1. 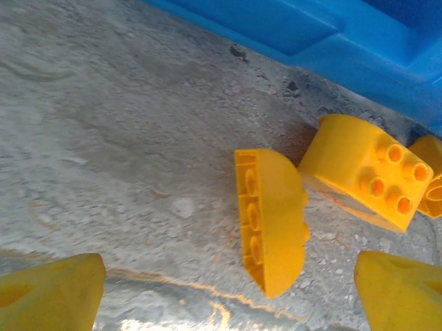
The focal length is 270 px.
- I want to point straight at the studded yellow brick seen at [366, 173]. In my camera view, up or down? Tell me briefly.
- Needs to go up.
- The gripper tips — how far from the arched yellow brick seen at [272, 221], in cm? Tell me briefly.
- I estimate 2.9 cm.
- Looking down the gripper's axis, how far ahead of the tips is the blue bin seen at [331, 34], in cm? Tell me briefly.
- I'd say 3.2 cm.
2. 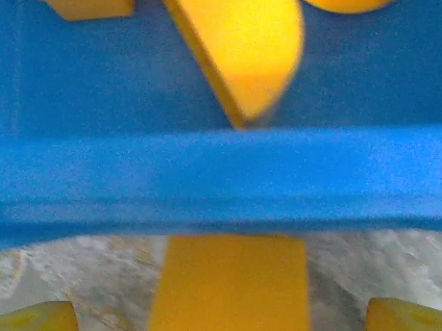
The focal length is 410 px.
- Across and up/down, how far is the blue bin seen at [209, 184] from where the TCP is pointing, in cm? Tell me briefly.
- Shift it 0.1 cm left and 4.8 cm up.
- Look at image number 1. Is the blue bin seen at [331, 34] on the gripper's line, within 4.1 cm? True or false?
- false
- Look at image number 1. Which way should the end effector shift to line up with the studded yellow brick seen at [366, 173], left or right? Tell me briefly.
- Right, judging by the image.
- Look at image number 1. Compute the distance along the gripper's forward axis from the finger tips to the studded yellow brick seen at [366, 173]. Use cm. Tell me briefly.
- Looks like 3.4 cm.
